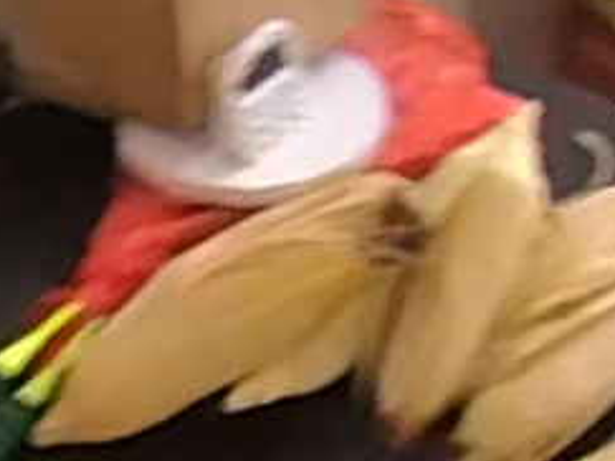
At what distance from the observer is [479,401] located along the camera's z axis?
0.93m

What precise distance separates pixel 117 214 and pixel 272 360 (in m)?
0.17

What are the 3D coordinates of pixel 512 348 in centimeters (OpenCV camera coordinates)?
(12.6, 7.3, 93.8)

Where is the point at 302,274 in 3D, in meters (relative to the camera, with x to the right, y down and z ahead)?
(-0.003, 0.027, 0.943)

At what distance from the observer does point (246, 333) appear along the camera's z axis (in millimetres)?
956

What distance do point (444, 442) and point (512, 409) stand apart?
0.158 ft

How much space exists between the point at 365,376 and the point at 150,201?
201 millimetres

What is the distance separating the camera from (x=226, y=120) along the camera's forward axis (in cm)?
103.8

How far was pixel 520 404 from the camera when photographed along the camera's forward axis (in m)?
0.94

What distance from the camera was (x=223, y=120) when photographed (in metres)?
1.04

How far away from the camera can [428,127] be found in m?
1.17

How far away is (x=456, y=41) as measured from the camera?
1.18 metres

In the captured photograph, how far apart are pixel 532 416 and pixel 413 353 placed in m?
0.09

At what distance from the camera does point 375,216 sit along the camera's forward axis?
3.369ft

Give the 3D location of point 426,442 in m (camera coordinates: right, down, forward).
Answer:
(0.073, 0.130, 0.936)

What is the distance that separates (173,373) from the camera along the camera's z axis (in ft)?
3.16

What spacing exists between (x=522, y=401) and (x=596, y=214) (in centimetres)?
16.7

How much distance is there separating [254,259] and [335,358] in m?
0.08
